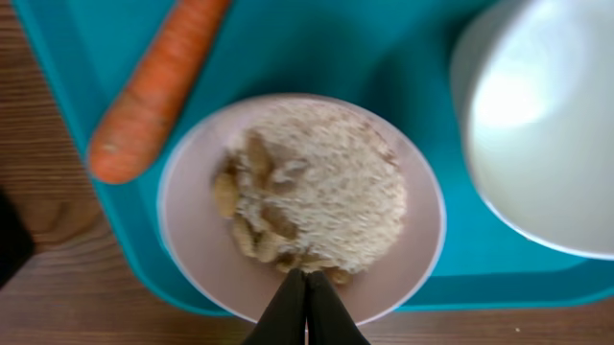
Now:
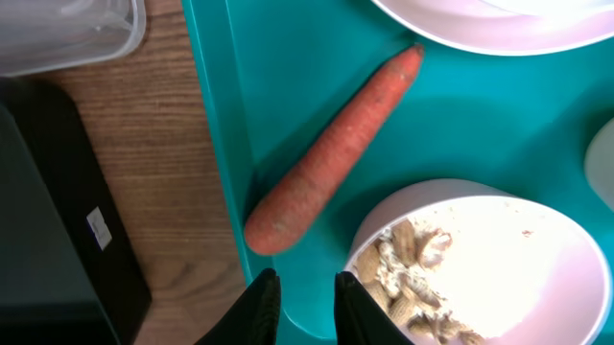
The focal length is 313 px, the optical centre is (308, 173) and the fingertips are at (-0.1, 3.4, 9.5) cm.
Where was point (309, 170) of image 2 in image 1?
[134, 82]
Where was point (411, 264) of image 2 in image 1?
[267, 194]
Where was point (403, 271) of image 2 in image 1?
[261, 202]
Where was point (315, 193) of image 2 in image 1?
[143, 108]
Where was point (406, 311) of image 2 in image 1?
[269, 247]
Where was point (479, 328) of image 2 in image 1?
[342, 262]
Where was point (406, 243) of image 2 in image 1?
[259, 171]
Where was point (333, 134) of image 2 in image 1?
[154, 40]
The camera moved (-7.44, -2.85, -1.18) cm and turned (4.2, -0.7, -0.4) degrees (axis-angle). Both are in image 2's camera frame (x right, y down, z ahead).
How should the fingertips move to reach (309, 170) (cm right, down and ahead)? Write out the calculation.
Match in image 1: (134, 82)
Lens distortion: small
With the camera's turn undone = (134, 82) rotated by (-4.2, 0.7, 0.4) degrees = (143, 106)
Shift in x = 143 - 309 = -166 px
Pixels from centre = 143 - 308 = -165 px
Depth = (focal length * move right - pixels from centre * move ahead) / shift = (313 * (-7.44) - (-165) * (-1.18)) / (-166) = (-2328.72 - 194.7) / (-166) = -2523.42 / (-166) = 15.2 cm
Right of the camera = (x - centre x) * depth / focal length = (309 - 308) * 15.2 / 313 = 0.0 cm
Down from the camera = (y - centre y) * depth / focal length = (170 - 173) * 15.2 / 313 = -0.1 cm
Offset = (right, down, depth) - fingertips = (0.0, -0.1, 15.2) - (-0.1, 3.4, 9.5) = (0.1, -3.5, 5.7) cm
Between the fingers? no
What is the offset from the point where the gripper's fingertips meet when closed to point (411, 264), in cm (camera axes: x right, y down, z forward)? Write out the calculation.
Match in image 1: (267, 194)
Lens distortion: small
With the camera's turn undone = (267, 194) rotated by (-4.2, 0.7, 0.4) degrees = (270, 217)
Shift in x = 270 - 411 = -141 px
Pixels from centre = 270 - 308 = -38 px
Depth = (focal length * move right - pixels from centre * move ahead) / shift = (313 * (-7.44) - (-38) * (-1.18)) / (-141) = (-2328.72 - 44.84) / (-141) = -2373.56 / (-141) = 16.8 cm
Right of the camera = (x - centre x) * depth / focal length = (411 - 308) * 16.8 / 313 = 5.5 cm
Down from the camera = (y - centre y) * depth / focal length = (264 - 173) * 16.8 / 313 = 4.9 cm
Offset = (right, down, depth) - fingertips = (5.5, 4.9, 16.8) - (-0.1, 3.4, 9.5) = (5.6, 1.5, 7.3) cm
Between the fingers? no
